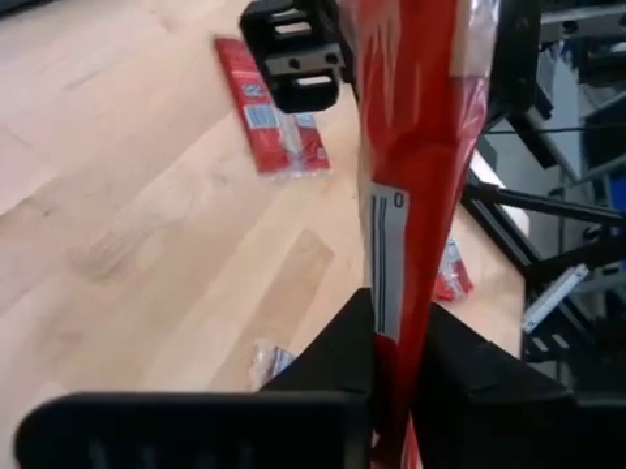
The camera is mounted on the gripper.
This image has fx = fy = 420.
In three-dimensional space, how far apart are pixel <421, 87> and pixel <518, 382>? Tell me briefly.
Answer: 0.044 m
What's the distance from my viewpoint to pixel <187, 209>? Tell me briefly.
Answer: 0.381 m.
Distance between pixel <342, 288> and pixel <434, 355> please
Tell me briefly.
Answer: roughly 0.394 m
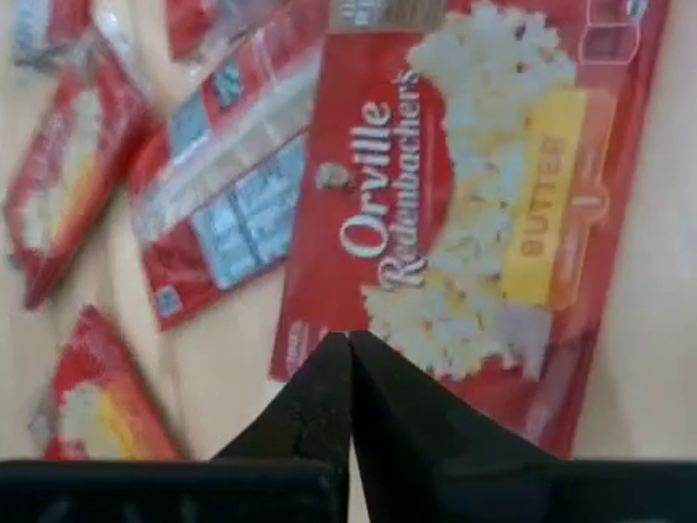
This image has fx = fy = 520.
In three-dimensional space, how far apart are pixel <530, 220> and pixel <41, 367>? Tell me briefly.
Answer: 0.317 m
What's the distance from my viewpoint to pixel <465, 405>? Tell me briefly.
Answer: 0.073 m.
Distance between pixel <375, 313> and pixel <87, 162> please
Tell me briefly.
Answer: roughly 0.208 m
